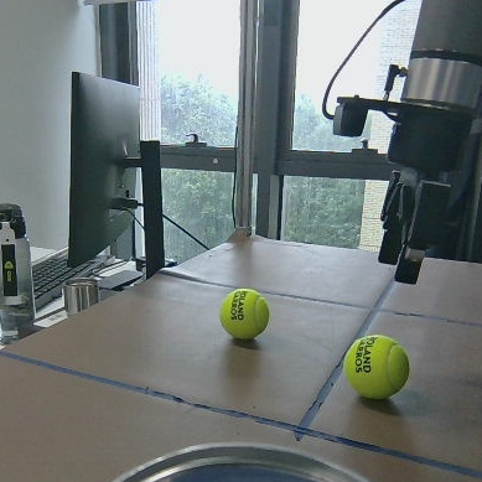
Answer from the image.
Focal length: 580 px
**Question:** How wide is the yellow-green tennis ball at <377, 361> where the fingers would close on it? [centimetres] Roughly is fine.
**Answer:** Approximately 7 cm

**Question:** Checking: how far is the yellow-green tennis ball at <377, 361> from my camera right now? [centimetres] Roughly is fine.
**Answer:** Approximately 60 cm

